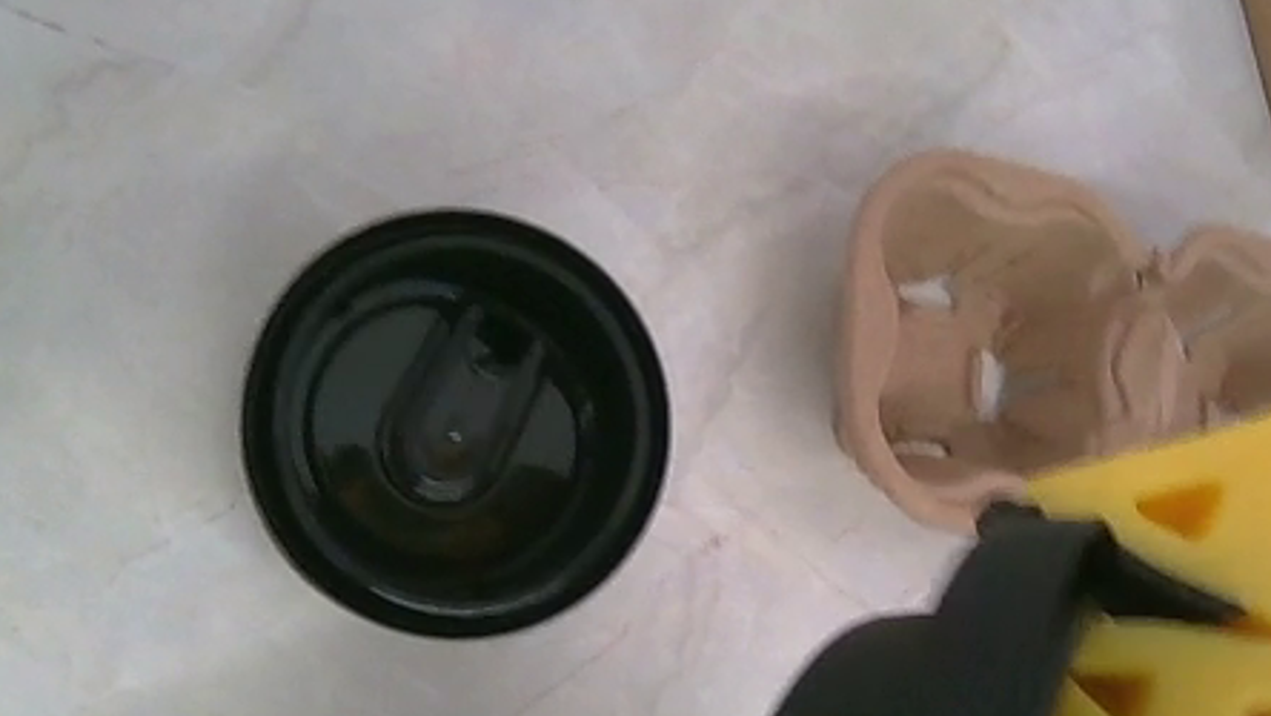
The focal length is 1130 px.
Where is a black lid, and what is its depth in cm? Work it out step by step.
Location: (456, 413)
Endpoints: (256, 357), (656, 490)
Size in the image = sqrt((656 - 256)^2 + (490 - 357)^2) = 422 px
True size: about 8.7 cm
Depth = focal length * true size / size in the image = 1130 * 8.7 / 422 = 23.3 cm
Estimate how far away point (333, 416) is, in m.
0.237
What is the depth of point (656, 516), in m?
0.305
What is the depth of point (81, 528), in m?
0.243
